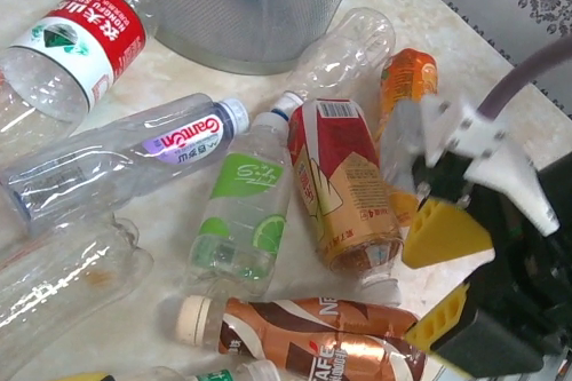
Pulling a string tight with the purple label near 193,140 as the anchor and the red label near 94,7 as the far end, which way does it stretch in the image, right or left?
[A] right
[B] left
B
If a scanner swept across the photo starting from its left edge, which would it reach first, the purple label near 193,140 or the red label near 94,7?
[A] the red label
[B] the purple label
A
